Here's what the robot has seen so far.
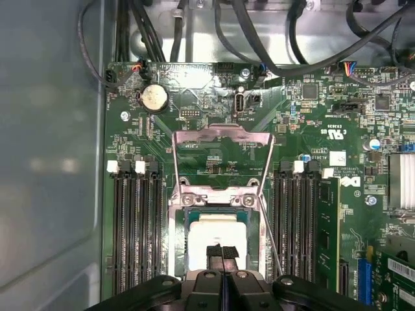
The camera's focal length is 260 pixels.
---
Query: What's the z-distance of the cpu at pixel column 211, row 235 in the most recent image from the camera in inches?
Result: 7.5 in
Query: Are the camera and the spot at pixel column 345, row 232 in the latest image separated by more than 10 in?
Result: No
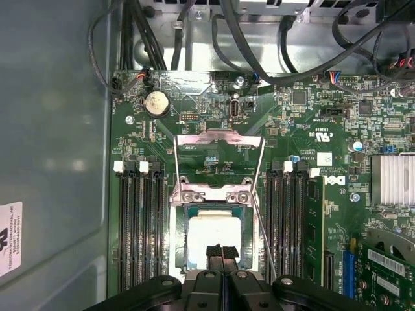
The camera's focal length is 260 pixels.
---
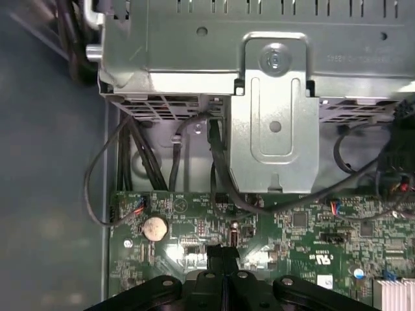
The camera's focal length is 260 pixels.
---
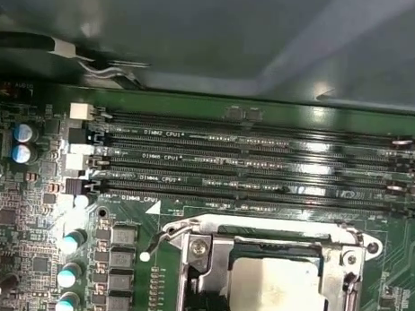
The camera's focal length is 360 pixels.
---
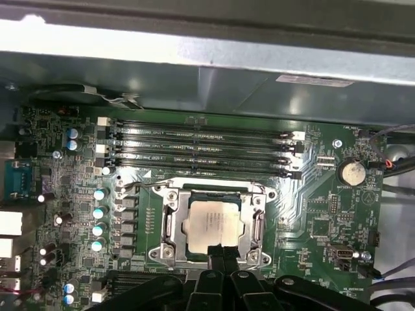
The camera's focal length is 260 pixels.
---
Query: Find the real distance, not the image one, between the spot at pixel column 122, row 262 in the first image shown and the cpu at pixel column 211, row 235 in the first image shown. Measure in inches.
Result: 2.9 in
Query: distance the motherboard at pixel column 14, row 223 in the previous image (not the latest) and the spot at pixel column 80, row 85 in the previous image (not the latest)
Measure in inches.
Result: 2.7 in
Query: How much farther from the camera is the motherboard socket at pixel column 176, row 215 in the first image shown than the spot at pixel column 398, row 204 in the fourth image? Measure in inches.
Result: 1.4 in
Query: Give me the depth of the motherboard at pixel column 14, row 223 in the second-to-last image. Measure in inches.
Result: 6.1 in
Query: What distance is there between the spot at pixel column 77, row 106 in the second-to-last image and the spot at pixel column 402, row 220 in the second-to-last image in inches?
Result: 6.2 in
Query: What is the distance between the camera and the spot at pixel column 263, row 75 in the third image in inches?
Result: 5.5 in
